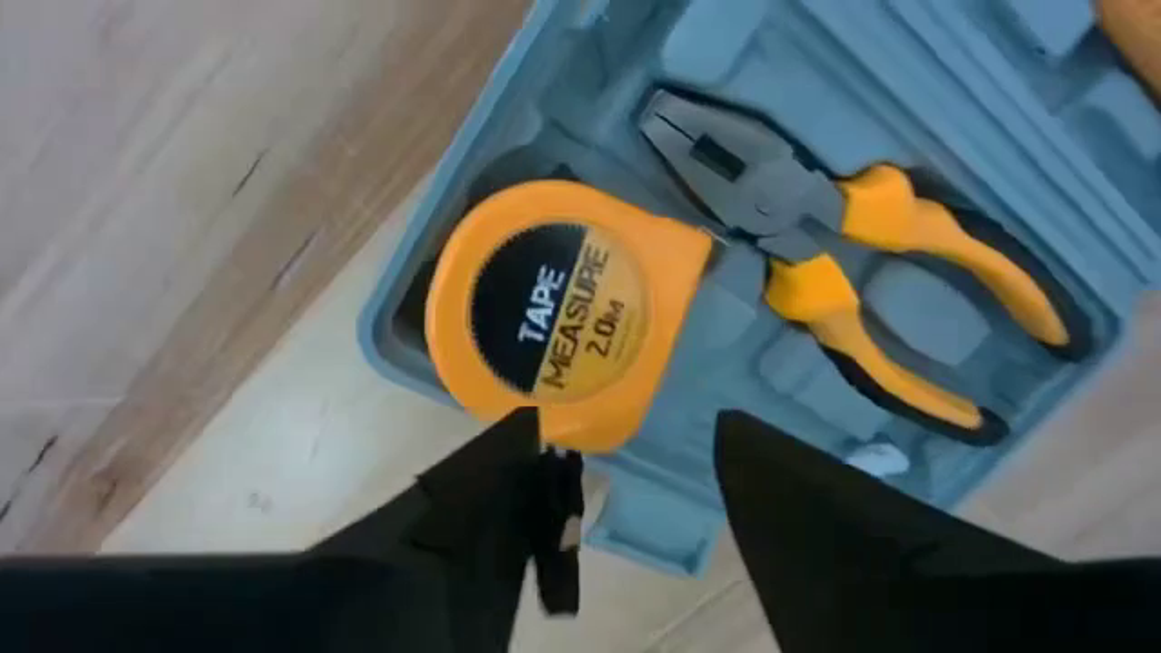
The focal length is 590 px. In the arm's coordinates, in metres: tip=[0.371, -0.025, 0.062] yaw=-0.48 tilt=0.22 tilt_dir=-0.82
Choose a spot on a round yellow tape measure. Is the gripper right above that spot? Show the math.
Round yellow tape measure: at (550, 312)
Where the gripper would land: (605, 365)
Gap right in the picture ≈ -0.012 m
Gap up in the picture ≈ 0.013 m
Picture right, in the arm's axes = (cos(yaw), sin(yaw)) = (cos(-0.48), sin(-0.48)) = (0.887, -0.462)
Picture up, in the arm's axes = (-sin(yaw), cos(yaw)) = (0.462, 0.887)
Move = gap right · picture right + gap up · picture up = -0.012 · (0.887, -0.462) + 0.013 · (0.462, 0.887) = (-0.005, 0.017) m
New position = tip + move = (0.371, -0.025) + (-0.005, 0.017) = (0.366, -0.008) m
Distance to move = √((-0.005)² + 0.017²) = 0.018 m
Lined up (within 0.02 m)? 0.018 < 0.02, so yes
